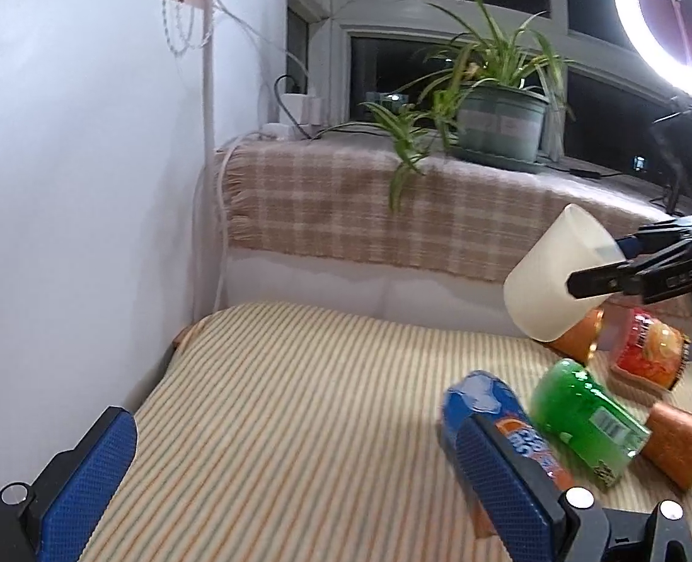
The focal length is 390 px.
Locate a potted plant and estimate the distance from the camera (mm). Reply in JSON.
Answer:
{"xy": [500, 120], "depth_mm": 469}

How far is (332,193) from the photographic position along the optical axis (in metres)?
0.450

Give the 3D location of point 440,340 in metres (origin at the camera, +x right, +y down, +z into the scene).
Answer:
(0.113, 0.069, 0.448)

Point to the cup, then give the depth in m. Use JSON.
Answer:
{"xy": [553, 284], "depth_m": 0.254}

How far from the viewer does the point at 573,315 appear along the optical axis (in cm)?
25.6

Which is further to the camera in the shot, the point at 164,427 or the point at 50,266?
the point at 164,427

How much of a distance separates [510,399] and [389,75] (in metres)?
1.068

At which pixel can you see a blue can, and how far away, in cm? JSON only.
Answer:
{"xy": [512, 407], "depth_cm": 25.6}

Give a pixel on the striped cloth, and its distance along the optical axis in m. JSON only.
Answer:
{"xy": [292, 410], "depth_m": 0.325}

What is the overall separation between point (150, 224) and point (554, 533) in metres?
0.412

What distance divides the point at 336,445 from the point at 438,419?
97 millimetres

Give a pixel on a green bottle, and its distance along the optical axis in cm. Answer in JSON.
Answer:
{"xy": [588, 423], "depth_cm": 26.2}

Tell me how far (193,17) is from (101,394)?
0.435 metres

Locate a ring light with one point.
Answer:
[679,22]

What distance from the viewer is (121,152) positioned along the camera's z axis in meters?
0.301

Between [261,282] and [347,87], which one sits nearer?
[261,282]

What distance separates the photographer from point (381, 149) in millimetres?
503

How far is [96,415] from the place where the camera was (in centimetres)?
30.1

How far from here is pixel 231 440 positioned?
283 mm

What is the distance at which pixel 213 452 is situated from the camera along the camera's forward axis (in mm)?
268

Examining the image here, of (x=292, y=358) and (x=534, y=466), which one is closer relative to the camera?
(x=534, y=466)

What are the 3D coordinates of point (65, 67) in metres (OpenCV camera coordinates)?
(-0.207, -0.173, 0.207)

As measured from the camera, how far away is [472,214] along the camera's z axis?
43.4 cm
